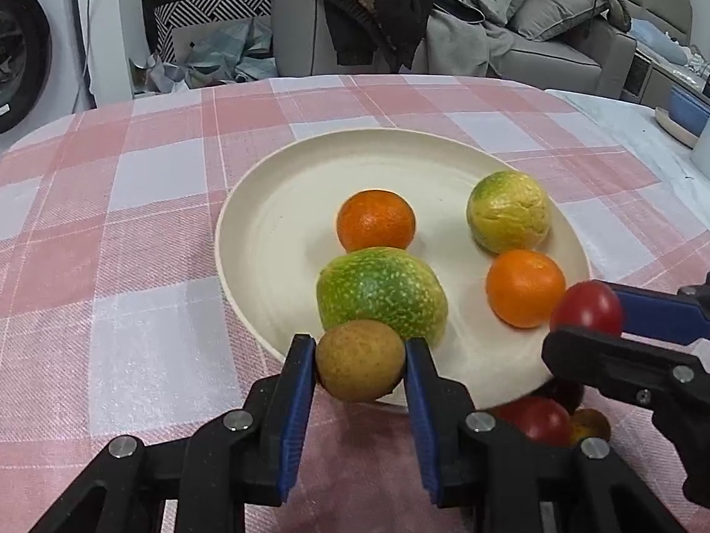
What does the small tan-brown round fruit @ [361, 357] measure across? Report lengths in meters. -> 0.026 meters
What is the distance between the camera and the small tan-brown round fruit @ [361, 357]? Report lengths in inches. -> 4.1 inches
